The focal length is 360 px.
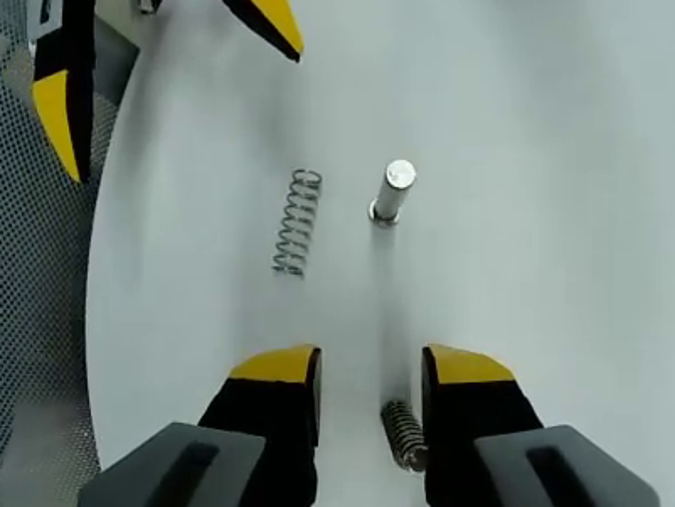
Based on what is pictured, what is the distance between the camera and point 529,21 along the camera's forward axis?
0.670ft

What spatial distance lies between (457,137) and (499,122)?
3.2 centimetres

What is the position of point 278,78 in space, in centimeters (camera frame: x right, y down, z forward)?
(-3.8, -10.6, 19.7)

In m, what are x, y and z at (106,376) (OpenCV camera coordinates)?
(-0.137, 0.079, 0.172)

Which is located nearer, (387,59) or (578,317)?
(578,317)

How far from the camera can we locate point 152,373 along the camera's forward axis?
0.172 m

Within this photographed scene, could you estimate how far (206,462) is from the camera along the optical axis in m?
0.059

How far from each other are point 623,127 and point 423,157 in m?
0.169

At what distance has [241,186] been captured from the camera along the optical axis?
0.187 meters

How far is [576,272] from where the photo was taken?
0.578ft

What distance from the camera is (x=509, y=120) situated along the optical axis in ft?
0.627

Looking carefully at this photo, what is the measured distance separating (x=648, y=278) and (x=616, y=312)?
0.040m

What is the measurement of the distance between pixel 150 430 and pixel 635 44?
487 mm

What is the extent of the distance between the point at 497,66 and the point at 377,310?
176 mm

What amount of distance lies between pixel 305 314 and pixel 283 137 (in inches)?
3.84

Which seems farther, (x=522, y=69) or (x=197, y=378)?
(x=522, y=69)

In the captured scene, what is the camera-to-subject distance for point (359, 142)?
0.190 meters

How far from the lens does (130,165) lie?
0.191 meters

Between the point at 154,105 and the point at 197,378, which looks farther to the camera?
the point at 154,105

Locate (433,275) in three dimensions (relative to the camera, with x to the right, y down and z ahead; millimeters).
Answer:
(49, 12, 178)

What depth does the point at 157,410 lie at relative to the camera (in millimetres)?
169
